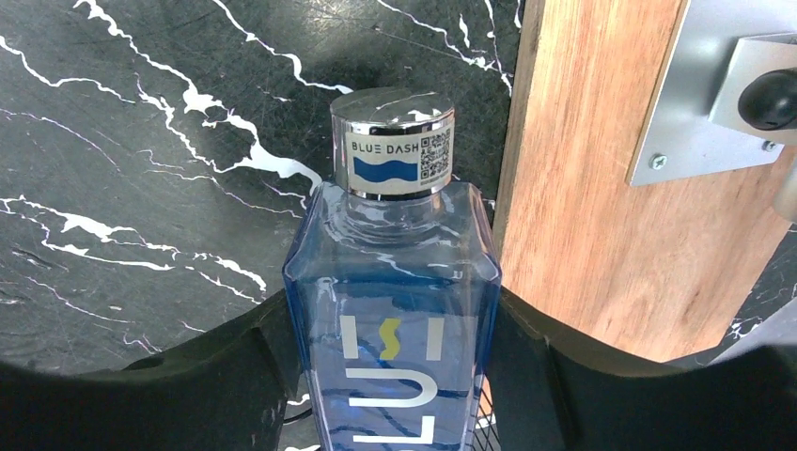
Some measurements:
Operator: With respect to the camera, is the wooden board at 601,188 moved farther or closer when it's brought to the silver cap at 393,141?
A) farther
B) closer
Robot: B) closer
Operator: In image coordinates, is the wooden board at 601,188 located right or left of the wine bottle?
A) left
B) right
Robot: B) right
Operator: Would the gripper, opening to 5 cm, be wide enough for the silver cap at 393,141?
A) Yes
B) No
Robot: A) Yes
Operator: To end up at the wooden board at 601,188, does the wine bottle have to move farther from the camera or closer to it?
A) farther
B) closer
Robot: A) farther
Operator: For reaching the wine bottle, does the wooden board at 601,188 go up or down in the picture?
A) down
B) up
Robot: A) down
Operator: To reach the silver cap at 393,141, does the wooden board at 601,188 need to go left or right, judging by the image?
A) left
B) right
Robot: A) left
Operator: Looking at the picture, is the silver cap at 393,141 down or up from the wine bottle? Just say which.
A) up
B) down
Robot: A) up
